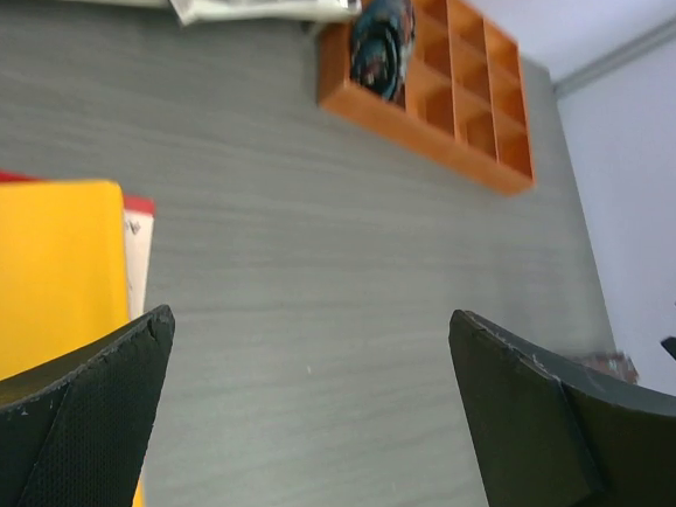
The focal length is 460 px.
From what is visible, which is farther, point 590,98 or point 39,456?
point 590,98

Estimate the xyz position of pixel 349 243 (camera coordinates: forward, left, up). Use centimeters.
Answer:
(47.3, -1.2, 1.0)

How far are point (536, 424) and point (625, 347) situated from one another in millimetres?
853

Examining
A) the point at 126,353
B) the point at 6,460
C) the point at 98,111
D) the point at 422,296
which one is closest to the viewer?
the point at 6,460

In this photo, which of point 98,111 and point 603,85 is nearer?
point 98,111

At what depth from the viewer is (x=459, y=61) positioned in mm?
659

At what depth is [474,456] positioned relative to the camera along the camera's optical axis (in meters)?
0.512

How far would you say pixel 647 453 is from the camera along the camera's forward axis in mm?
62

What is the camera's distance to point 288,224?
0.433 metres

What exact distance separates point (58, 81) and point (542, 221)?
2.197 ft

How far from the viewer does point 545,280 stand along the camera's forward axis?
27.36 inches

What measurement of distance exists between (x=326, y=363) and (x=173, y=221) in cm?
18.5

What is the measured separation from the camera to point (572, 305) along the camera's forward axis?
28.63 inches

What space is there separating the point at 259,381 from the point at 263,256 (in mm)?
108

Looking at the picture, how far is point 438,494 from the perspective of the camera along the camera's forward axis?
468 mm

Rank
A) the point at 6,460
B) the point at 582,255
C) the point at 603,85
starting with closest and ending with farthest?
the point at 6,460
the point at 582,255
the point at 603,85

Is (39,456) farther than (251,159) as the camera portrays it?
No

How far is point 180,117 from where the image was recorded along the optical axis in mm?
389

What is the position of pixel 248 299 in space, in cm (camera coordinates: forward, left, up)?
(38.8, 7.7, -3.9)

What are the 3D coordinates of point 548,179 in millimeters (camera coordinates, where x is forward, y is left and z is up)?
(780, -354, 125)

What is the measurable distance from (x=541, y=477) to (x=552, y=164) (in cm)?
81.5

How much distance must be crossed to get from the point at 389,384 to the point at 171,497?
0.744 feet

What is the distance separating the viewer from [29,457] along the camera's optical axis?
7.0 cm
